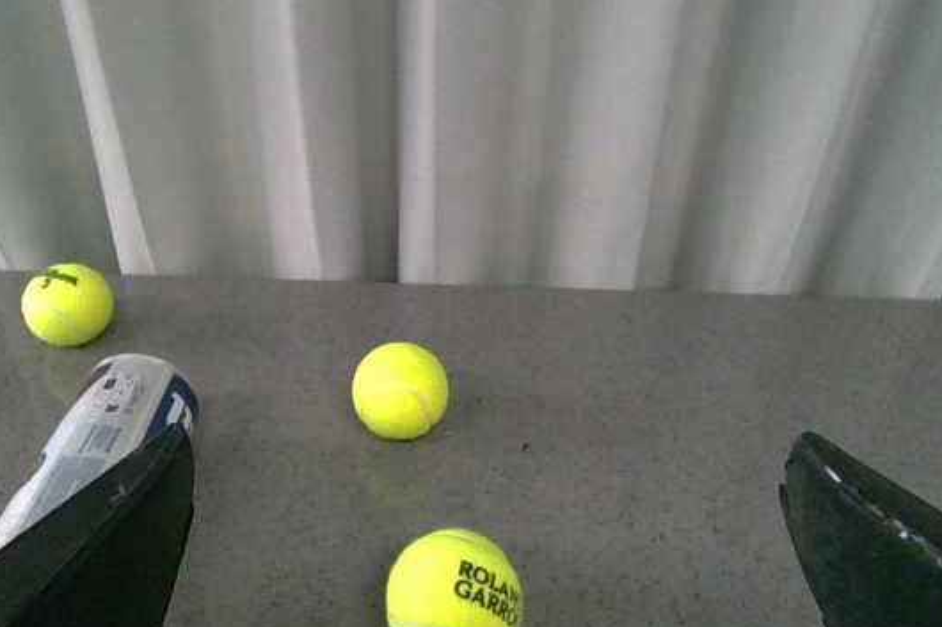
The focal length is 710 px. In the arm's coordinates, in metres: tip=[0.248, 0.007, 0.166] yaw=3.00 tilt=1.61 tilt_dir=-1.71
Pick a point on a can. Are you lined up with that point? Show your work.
Can: pixel (89, 443)
Going straight down, the gripper lands: below the picture
Offset right in the picture ≈ -0.201 m
Offset up in the picture ≈ 0.233 m
Picture right, in the arm's axes = (cos(yaw), sin(yaw)) = (cos(3.00), sin(3.00)) = (-0.990, 0.141)
Picture up, in the arm's axes = (-sin(yaw), cos(yaw)) = (-0.141, -0.990)
Move = offset right * picture right + offset up * picture up = -0.201 * (-0.990, 0.141) + 0.233 * (-0.141, -0.990) = (0.166, -0.259) m
Target = tip + move = (0.248, 0.007) + (0.166, -0.259) = (0.414, -0.252) m
Length of the move = sqrt(0.166^2 + (-0.259)^2) = 0.308 m
Lined up (within 0.02 m)? 0.308 >= 0.02, so no
